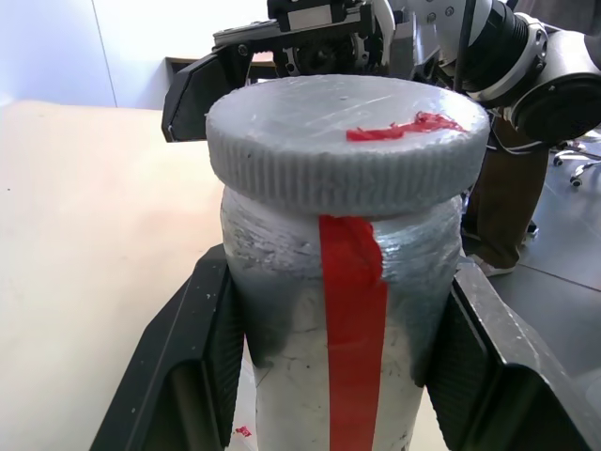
Tell me the distance from the viewpoint to pixel (x=521, y=27). Tell me briefly.
About 247 millimetres.
At what distance from the camera does pixel (x=233, y=229) appear? Answer in a sentence.
I'd say 66 millimetres.
Pixel (x=298, y=267) or pixel (x=123, y=76): which one is nearer the camera? Answer in a sentence.
Pixel (x=298, y=267) is closer to the camera.
What's the camera depth reading for pixel (x=323, y=214)? Answer in a sentence.
The depth is 56 millimetres.
what is distance of pixel (x=435, y=104) to the camera
Answer in a sentence.
Pixel (x=435, y=104) sits about 68 millimetres away.
